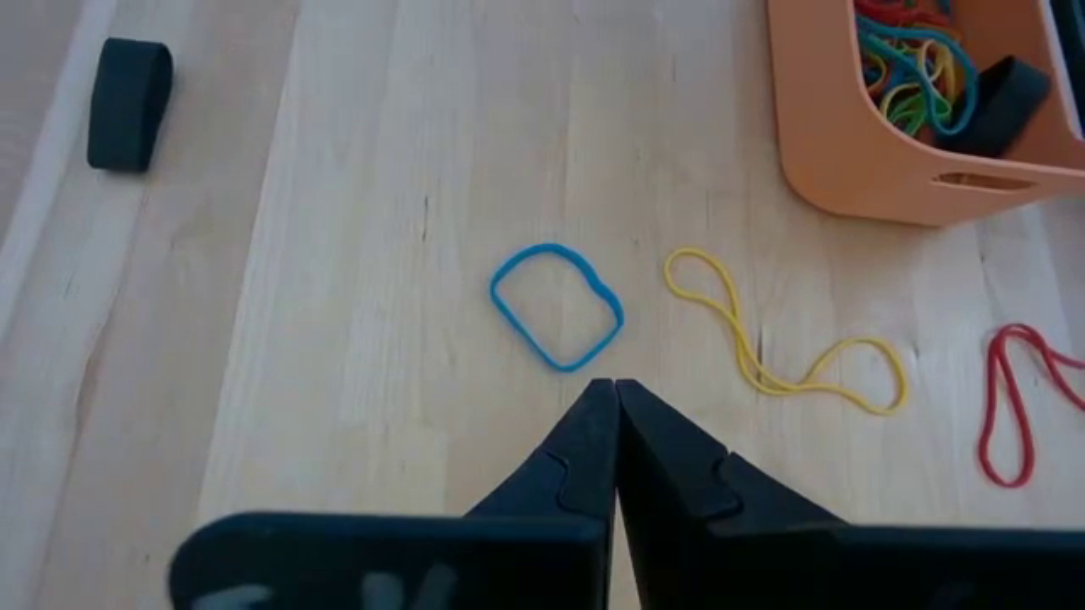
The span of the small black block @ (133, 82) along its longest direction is 6 centimetres.
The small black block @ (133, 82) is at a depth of 23 centimetres.
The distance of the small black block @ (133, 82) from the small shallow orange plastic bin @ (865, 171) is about 32 centimetres.
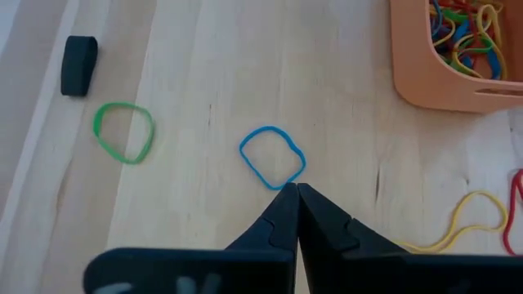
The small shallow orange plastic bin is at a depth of 21 centimetres.
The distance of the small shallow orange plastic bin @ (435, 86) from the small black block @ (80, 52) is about 32 centimetres.
